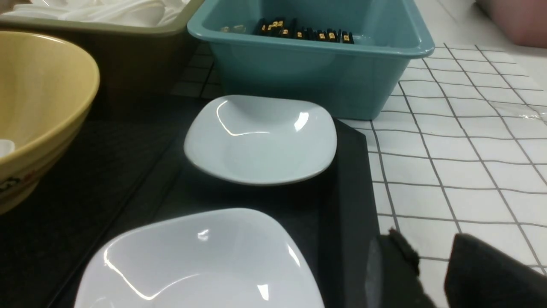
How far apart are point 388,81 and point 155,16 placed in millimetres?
290

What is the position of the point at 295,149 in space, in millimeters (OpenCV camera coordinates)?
(14, -12, 370)

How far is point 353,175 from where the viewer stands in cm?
32.1

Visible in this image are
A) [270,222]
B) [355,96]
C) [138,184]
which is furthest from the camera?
[355,96]

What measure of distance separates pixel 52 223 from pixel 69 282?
61mm

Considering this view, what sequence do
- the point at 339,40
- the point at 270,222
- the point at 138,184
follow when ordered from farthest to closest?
1. the point at 339,40
2. the point at 138,184
3. the point at 270,222

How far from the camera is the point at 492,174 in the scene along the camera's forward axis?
0.374 metres

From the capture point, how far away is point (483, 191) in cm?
35.3

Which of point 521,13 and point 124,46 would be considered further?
point 521,13

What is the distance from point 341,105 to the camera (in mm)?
418

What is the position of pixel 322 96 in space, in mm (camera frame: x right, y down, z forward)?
(43, -69, 410)

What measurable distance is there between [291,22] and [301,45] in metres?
0.298

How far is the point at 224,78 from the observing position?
0.412 m

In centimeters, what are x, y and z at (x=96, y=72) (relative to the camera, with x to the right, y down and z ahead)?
(-13.8, -6.6, 29.0)

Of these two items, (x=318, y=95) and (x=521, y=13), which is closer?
(x=318, y=95)

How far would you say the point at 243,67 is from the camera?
39.4cm

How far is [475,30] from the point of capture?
0.699 metres

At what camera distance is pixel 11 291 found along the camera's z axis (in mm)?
249

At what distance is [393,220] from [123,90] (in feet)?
1.045

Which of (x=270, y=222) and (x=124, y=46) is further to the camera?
(x=124, y=46)

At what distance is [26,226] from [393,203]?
291 millimetres

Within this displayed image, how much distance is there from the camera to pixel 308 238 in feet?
0.980

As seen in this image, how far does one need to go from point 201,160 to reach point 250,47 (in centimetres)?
12.4
